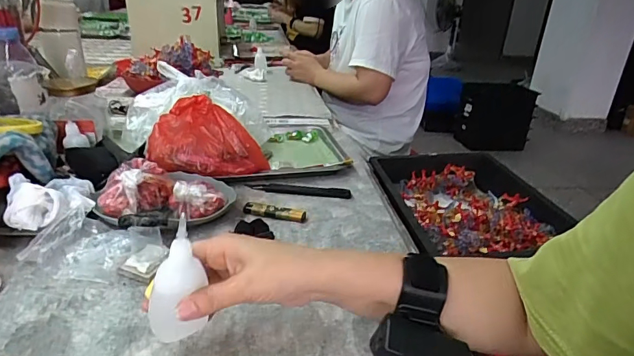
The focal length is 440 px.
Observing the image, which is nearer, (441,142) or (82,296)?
(82,296)

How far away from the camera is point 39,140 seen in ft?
1.80

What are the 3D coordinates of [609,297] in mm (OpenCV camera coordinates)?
(179, 73, 267)

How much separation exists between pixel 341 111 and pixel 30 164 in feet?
2.75

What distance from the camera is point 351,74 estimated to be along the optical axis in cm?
113.0

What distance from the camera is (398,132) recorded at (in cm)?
124.3

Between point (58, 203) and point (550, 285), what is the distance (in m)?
0.48

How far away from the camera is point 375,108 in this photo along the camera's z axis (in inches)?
45.63

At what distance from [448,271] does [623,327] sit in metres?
0.12

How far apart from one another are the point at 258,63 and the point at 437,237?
77.8 cm

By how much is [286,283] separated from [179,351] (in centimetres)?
11.5

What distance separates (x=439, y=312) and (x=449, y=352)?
0.098 feet

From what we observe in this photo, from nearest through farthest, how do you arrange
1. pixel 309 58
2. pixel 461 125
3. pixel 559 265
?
pixel 559 265 → pixel 309 58 → pixel 461 125

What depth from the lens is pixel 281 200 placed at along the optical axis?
60.1cm

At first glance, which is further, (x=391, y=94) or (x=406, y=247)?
(x=391, y=94)

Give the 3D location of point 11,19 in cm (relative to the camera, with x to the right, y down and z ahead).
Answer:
(-46.6, -24.2, 66.6)

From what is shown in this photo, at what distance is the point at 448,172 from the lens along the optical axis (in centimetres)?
104.0

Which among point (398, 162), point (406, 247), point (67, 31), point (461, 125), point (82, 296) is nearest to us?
point (82, 296)

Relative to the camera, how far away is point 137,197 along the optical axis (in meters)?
0.51

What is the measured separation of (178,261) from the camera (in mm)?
313

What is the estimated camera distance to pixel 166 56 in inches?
40.63

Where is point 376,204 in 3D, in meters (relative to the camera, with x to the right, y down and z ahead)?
(0.081, 0.037, 0.595)

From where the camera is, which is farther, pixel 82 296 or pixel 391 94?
pixel 391 94
